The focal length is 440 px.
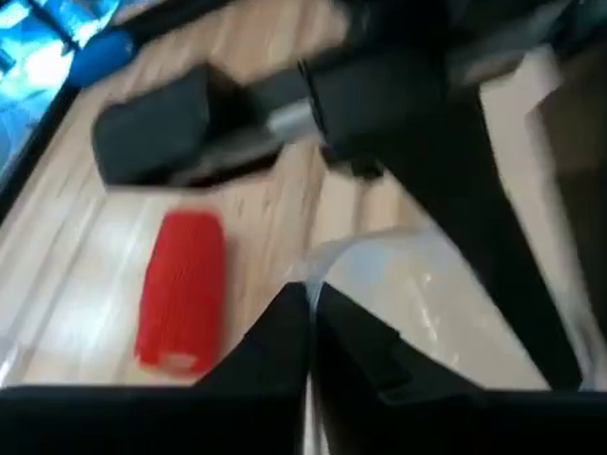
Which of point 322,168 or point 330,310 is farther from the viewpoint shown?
point 322,168

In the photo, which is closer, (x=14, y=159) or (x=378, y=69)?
(x=378, y=69)

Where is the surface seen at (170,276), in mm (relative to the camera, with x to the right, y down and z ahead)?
(-84, 31, 267)

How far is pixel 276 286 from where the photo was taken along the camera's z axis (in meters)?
0.281

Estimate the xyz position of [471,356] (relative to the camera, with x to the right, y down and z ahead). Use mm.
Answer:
(79, 61, 215)

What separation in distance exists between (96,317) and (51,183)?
0.261 m

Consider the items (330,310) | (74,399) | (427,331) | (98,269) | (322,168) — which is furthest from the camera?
(98,269)

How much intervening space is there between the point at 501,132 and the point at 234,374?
26.5 cm

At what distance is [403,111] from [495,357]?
15.2 centimetres

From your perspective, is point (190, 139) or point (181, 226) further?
point (181, 226)

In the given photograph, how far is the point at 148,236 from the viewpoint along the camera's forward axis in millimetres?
368

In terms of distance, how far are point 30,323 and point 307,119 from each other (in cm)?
38.7

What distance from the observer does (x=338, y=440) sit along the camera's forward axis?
0.078m

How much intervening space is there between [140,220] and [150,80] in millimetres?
249

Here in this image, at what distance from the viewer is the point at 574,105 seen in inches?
4.12

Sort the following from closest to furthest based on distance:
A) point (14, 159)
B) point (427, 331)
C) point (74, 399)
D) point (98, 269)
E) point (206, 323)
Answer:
point (74, 399) → point (427, 331) → point (206, 323) → point (98, 269) → point (14, 159)

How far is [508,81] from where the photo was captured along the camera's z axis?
0.977 feet

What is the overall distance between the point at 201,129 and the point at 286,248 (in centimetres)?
19.4

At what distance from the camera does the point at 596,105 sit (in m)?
0.099

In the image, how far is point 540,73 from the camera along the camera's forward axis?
0.290 meters

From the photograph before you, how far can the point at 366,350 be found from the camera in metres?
0.070

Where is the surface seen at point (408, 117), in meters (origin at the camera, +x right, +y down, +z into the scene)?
(0.024, -0.026, 0.105)

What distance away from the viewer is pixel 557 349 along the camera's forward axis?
11.4cm
